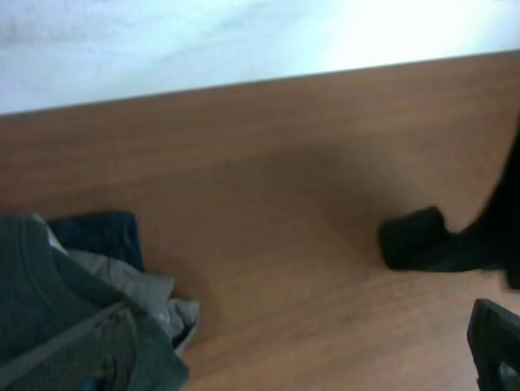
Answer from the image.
Would moving the grey garment at (146, 287) left or right bring it to the horizontal centre of the image?
right

is the robot hand on the right or left of the black cloth at (98, 232) in this shot?
right

Is the gripper's fingertip position past the black cloth at (98, 232) after moving 70 cm forward? (yes/no)
yes

